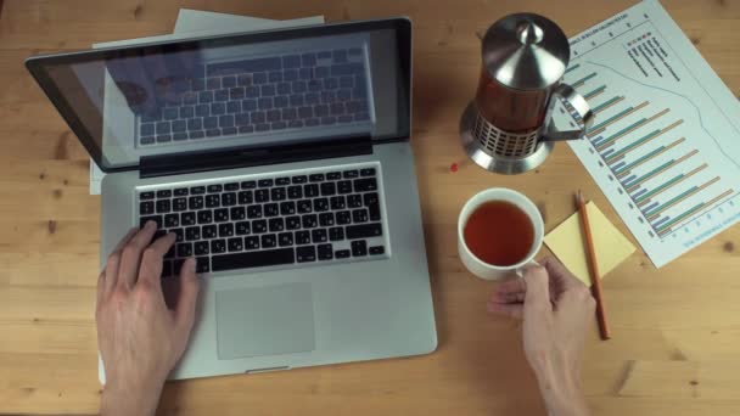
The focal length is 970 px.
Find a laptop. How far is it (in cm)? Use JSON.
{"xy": [267, 186], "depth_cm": 108.7}
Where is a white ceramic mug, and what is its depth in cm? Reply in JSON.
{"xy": [492, 268], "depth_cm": 99.9}
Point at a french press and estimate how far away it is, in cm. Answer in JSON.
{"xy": [521, 96], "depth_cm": 97.4}
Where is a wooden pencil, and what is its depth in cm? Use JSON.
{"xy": [593, 268], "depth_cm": 104.9}
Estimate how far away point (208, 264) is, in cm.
106.3
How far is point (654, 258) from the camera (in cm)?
106.0
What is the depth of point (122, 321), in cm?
102.7
